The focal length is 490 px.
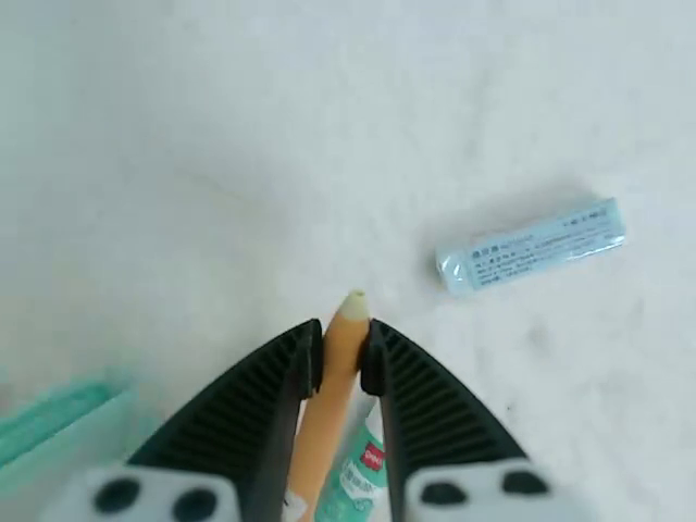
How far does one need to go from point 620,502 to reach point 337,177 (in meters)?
0.18

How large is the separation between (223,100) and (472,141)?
0.294 feet

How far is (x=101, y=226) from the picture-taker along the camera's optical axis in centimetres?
19.2

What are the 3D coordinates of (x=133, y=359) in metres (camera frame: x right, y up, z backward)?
(-0.094, -0.041, -0.205)

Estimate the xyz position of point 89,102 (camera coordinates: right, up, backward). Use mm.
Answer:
(-98, 58, -179)

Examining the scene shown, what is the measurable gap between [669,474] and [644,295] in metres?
0.08

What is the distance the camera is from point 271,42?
0.553ft

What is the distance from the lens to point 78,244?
0.638ft

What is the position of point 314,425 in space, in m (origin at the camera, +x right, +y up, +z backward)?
(-0.012, -0.047, -0.141)

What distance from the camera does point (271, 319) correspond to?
0.643 ft

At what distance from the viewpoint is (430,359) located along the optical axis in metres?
0.12

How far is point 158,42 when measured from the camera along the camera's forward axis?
0.563 feet

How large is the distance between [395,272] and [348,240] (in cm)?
2.2

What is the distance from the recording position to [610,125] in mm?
168

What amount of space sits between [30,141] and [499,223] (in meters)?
0.18

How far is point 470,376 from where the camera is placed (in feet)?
0.65

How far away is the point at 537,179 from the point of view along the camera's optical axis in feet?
0.57

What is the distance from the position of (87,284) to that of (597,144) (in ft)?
0.66
